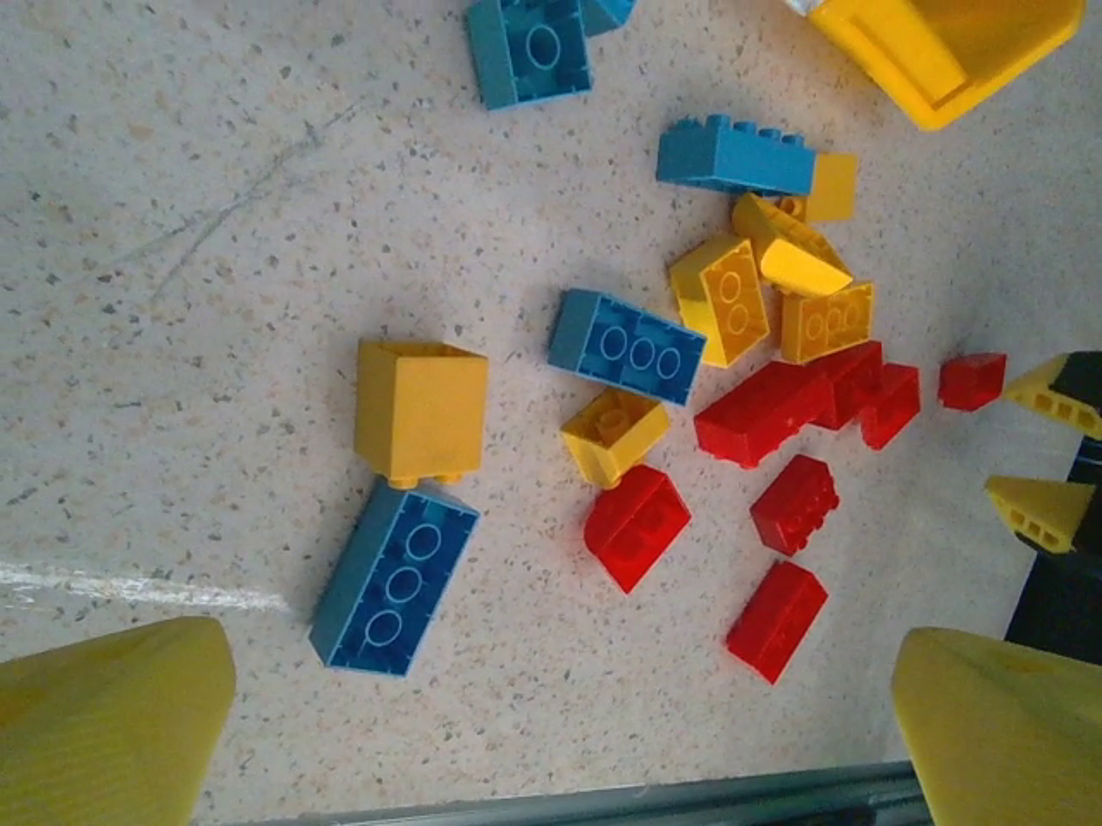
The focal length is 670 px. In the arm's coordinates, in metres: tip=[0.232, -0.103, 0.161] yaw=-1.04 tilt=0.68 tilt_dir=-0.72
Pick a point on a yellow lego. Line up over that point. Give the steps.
Yellow lego: at (419, 388)
Going straight down, the gripper lands at: (267, 418)
Gap right in the image ≈ 0.037 m
Gap up in the image ≈ 0.010 m
Image right, in the arm's axes = (cos(yaw), sin(yaw)) = (cos(-1.04), sin(-1.04)) = (0.506, -0.862)
Image up, in the arm's axes = (-sin(yaw), cos(yaw)) = (0.862, 0.506)
Move = gap right * image right + gap up * image up = 0.037 * (0.506, -0.862) + 0.010 * (0.862, 0.506) = (0.027, -0.027) m
New position = tip + move = (0.232, -0.103) + (0.027, -0.027) = (0.259, -0.130) m
Length of the move = sqrt(0.027^2 + (-0.027)^2) = 0.038 m
Already lined up (within 0.02 m)? 0.038 >= 0.02, so no
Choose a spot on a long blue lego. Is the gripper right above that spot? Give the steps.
Long blue lego: at (720, 155)
Going straight down, the gripper lands at: (267, 418)
Gap right in the image ≈ 0.165 m
Gap up in the image ≈ 0.083 m
Image right, in the arm's axes = (cos(yaw), sin(yaw)) = (cos(-1.04), sin(-1.04)) = (0.506, -0.862)
Image up, in the arm's axes = (-sin(yaw), cos(yaw)) = (0.862, 0.506)
Move = gap right * image right + gap up * image up = 0.165 * (0.506, -0.862) + 0.083 * (0.862, 0.506) = (0.155, -0.100) m
New position = tip + move = (0.232, -0.103) + (0.155, -0.100) = (0.387, -0.203) m
Length of the move = sqrt(0.155^2 + (-0.100)^2) = 0.184 m
Lined up (within 0.02 m)? 0.184 >= 0.02, so no
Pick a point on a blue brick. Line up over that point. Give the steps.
Blue brick: at (606, 339)
Going straight down, the gripper lands at: (267, 418)
Gap right in the image ≈ 0.125 m
Gap up in the image ≈ 0.014 m
Image right, in the arm's axes = (cos(yaw), sin(yaw)) = (cos(-1.04), sin(-1.04)) = (0.506, -0.862)
Image up, in the arm's axes = (-sin(yaw), cos(yaw)) = (0.862, 0.506)
Move = gap right * image right + gap up * image up = 0.125 * (0.506, -0.862) + 0.014 * (0.862, 0.506) = (0.075, -0.101) m
New position = tip + move = (0.232, -0.103) + (0.075, -0.101) = (0.307, -0.204) m
Length of the move = sqrt(0.075^2 + (-0.101)^2) = 0.126 m
Already lined up (within 0.02 m)? 0.126 >= 0.02, so no
